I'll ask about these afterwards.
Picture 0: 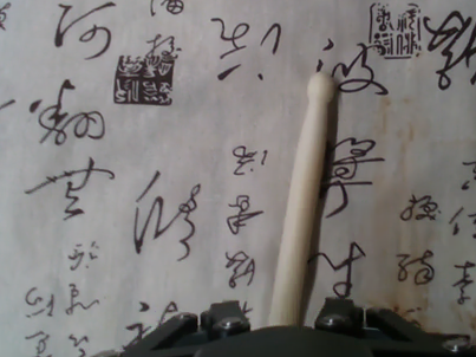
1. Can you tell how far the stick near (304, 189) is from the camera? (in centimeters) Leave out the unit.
28.2
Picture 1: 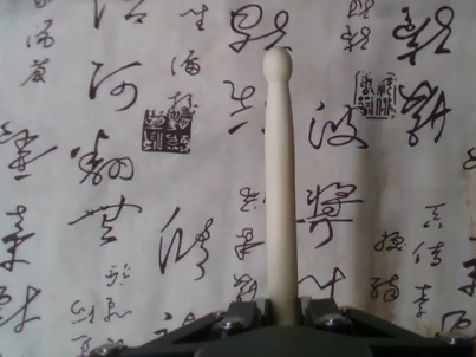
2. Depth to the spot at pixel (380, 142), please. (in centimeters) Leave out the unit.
34.5
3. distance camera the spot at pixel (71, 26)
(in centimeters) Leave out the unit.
35.8
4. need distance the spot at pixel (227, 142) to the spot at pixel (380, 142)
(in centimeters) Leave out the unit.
10.1
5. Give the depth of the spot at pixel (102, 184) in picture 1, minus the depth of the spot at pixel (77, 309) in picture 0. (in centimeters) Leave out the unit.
6.3
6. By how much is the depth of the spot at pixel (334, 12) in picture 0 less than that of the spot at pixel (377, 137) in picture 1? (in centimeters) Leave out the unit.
5.7
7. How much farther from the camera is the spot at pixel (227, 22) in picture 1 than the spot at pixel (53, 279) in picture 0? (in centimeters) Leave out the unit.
4.9
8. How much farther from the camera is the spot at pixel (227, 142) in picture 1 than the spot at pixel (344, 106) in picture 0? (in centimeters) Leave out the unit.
6.6
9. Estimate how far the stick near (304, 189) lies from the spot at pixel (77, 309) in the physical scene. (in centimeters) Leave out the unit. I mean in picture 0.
13.6
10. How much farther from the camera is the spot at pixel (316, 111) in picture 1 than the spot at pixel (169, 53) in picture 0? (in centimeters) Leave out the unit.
4.9
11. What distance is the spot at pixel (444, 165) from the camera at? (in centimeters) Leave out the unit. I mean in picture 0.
27.7
